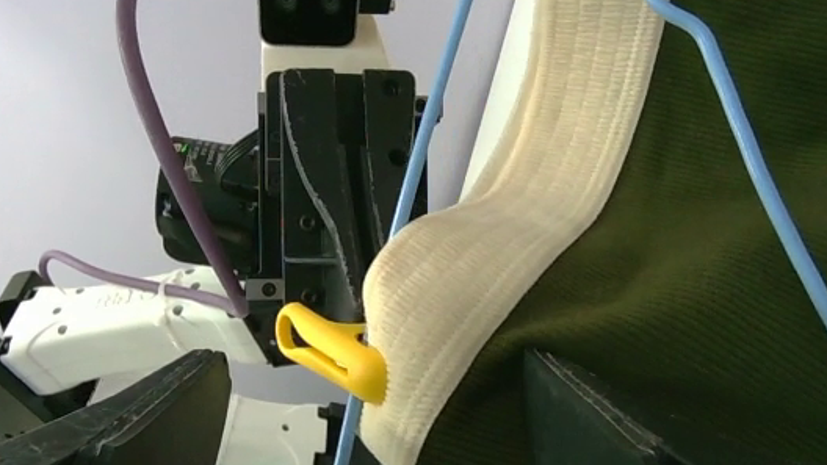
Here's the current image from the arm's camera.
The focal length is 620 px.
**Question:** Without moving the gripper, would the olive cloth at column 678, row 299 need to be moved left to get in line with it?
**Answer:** Yes.

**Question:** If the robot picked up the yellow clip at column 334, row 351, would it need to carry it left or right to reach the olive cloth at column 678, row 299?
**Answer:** Right.

